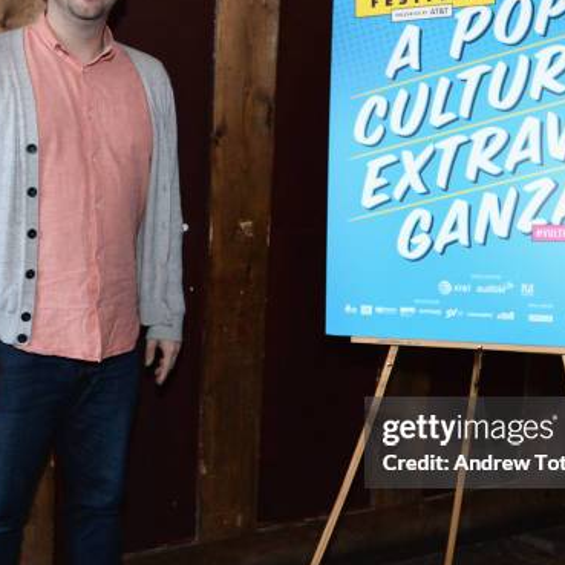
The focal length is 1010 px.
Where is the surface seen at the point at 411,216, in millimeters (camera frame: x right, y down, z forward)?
(314, -161, 2460)

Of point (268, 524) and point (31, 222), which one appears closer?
point (31, 222)

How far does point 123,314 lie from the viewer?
233 centimetres

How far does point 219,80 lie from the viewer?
110 inches

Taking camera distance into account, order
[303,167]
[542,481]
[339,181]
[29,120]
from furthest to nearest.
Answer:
[542,481]
[303,167]
[339,181]
[29,120]

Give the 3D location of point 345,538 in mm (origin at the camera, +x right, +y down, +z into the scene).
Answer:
(203, 826, 3247)

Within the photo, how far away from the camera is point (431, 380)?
3.34m

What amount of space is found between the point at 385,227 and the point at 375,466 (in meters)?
1.10

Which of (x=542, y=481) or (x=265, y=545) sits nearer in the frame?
(x=265, y=545)

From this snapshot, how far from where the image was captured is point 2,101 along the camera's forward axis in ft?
7.00

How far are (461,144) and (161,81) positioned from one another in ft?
2.43

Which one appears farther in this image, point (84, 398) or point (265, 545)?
point (265, 545)

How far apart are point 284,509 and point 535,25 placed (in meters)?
1.64

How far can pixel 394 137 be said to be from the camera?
247cm

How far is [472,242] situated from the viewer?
2.42 metres

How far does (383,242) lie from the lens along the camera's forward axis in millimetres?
2489

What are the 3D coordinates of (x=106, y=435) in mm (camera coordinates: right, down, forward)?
(-416, 362, 2375)

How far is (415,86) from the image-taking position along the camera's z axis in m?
2.45

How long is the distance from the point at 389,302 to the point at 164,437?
82 centimetres

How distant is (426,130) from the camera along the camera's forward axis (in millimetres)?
2440

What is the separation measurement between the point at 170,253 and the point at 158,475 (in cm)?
75

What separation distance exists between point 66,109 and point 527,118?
3.48 feet

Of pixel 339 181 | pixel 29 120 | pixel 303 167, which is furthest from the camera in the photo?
pixel 303 167
